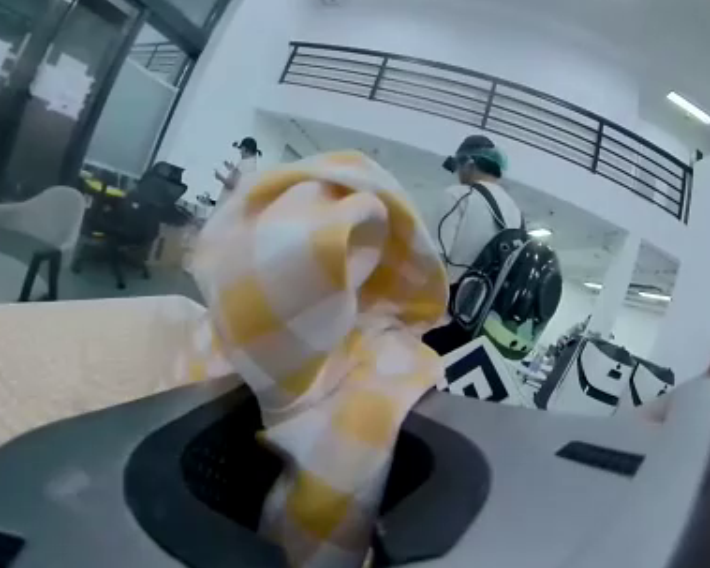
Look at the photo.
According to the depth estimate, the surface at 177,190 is 2.10 meters from the camera.
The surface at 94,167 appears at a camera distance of 2.03 meters.
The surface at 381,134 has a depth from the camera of 3.32 meters.
